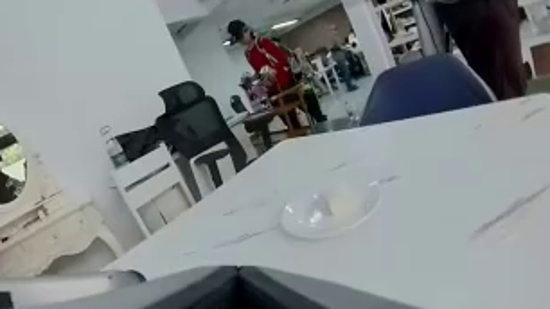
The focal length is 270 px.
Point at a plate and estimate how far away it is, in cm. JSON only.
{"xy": [328, 203], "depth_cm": 39.2}
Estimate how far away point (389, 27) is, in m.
2.851
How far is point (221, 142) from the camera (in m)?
1.695
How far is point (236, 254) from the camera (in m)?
0.375
